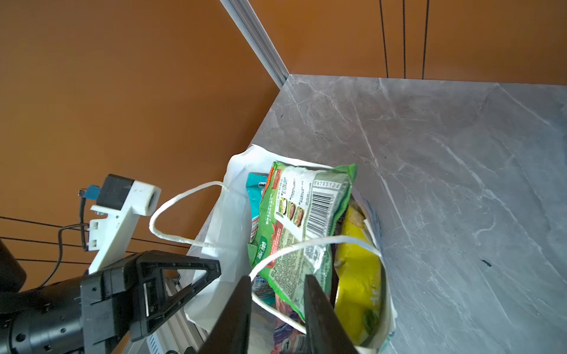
Question: Should the TCP slide left or right to align with the green packet at 300,220?
Answer: right

Question: how far is the hand from the teal packet at 255,196 at the finger tips
(Unit: meters)
Answer: 0.182m

Question: How far forward until the jaws are level with the green packet at 300,220, in meters?
Answer: 0.085m

